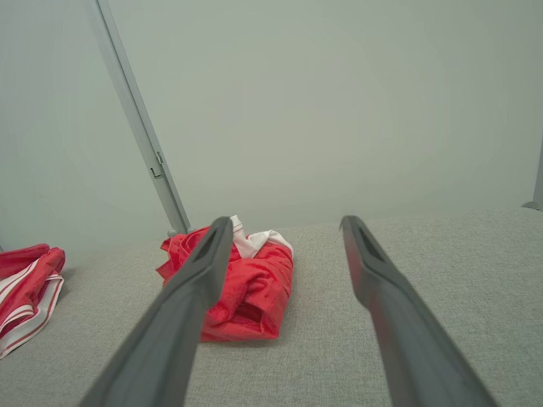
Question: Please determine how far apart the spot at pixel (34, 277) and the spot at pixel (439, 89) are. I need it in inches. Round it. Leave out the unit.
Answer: 31

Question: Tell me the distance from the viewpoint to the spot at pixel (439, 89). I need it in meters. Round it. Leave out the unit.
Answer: 0.55

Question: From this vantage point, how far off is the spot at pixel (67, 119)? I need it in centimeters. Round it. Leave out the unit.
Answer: 80

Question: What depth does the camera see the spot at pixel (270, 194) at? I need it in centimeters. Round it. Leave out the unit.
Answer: 76

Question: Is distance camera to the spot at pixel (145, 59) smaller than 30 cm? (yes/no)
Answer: No

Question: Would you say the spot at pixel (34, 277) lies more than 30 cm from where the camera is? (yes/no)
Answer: Yes

